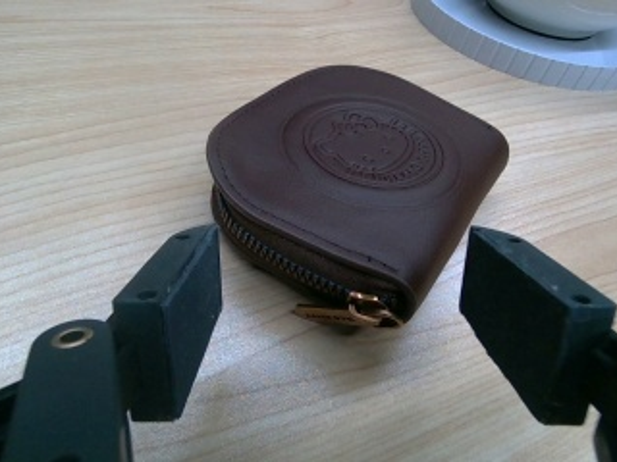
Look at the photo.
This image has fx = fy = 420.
Question: Please tell me the depth of the brown leather zip pouch as seen from the camera.
Answer: 13.5 centimeters.

Question: the brown leather zip pouch broader than 4 centimeters
Answer: Yep.

